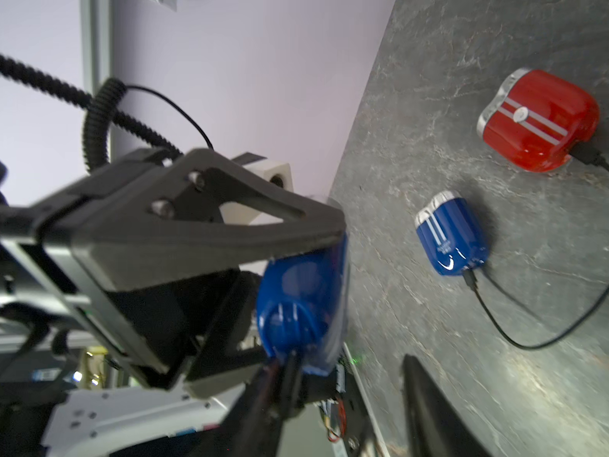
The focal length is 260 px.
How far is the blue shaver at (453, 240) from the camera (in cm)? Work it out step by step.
True size ≈ 6.8 cm
Edge pixels: (433, 197), (466, 268)
Size in the image = sqrt((466 - 433)^2 + (268 - 197)^2) = 78 px
Depth = focal length * true size / size in the image = 260 * 6.8 / 78 = 22.7 cm
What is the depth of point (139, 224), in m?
0.084
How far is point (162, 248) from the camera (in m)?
0.083
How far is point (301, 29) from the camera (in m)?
0.436
